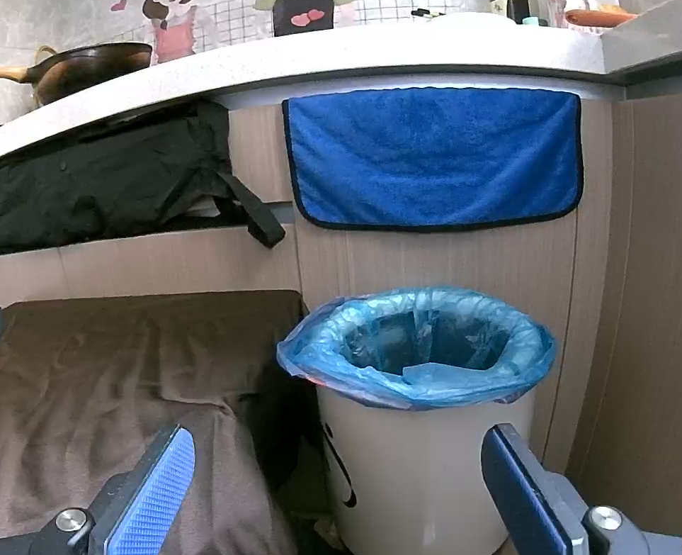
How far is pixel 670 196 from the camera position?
0.338m

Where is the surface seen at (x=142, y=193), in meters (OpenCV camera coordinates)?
(-0.283, -0.125, 0.575)

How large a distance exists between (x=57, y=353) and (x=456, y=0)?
1.104 meters

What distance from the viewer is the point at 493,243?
0.523 metres

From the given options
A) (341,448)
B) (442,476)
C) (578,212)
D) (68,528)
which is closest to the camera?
(68,528)

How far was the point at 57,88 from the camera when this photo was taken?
0.752m

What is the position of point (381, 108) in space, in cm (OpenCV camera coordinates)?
(4.7, -19.9, 48.8)

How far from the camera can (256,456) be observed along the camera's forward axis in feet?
1.179

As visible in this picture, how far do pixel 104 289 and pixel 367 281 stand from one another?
17.12 inches

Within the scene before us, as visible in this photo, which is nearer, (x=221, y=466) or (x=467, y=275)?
(x=221, y=466)

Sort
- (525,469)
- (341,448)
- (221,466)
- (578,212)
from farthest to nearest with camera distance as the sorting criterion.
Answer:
(578,212), (341,448), (221,466), (525,469)

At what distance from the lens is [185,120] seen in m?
0.542

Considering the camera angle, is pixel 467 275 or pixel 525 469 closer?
pixel 525 469

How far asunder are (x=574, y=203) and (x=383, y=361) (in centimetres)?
31.1

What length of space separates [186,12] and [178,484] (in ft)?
4.217

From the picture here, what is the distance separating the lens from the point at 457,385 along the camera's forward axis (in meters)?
0.319

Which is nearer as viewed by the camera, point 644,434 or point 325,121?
point 644,434

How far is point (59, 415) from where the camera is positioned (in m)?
0.322

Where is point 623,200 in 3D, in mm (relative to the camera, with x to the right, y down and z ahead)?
(340, -99, 443)

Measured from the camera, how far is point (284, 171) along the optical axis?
54.3cm

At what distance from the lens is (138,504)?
7.8 cm

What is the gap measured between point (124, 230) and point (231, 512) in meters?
0.470

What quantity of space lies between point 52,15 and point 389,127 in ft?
4.425
